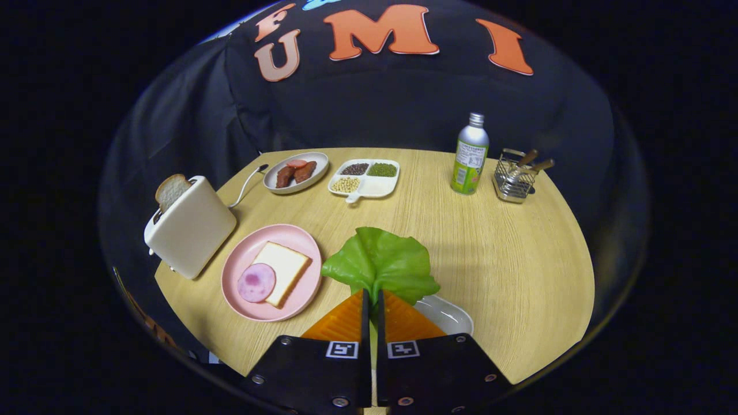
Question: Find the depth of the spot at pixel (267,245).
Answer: 30.5 cm

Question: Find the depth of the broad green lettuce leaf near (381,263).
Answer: 15.4 cm

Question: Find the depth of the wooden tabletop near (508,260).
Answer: 25.4 cm

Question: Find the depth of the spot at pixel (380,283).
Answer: 13.8 cm

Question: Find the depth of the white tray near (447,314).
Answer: 20.1 cm

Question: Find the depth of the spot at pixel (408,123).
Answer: 58.4 cm

